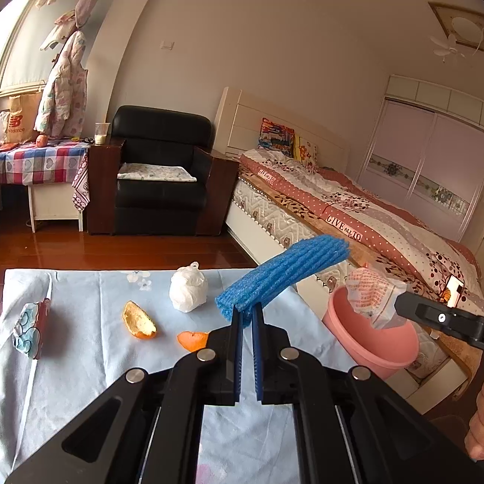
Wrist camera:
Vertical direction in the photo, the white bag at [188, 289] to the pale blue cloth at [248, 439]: down.
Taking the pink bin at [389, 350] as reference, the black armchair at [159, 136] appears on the left side in the photo.
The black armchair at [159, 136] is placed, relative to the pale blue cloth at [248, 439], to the left in this shot.
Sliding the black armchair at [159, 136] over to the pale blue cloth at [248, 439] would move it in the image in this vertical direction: down.
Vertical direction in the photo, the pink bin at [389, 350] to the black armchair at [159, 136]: up.
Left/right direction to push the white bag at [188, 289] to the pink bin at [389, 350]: right.
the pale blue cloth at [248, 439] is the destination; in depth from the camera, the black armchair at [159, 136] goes closer
